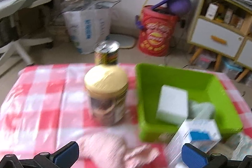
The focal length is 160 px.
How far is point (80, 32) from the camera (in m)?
0.96
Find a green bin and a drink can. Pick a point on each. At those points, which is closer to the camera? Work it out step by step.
Green bin: pixel (176, 78), depth ≈ 43.9 cm
Drink can: pixel (108, 53), depth ≈ 31.7 cm
Compare the depths: 31.7 < 43.9
Closer to the camera: drink can
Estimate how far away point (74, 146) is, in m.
0.12
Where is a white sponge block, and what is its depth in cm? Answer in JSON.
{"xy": [172, 102], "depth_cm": 36.5}
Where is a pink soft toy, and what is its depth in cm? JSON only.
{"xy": [114, 152], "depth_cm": 24.7}
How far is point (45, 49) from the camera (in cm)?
108.0
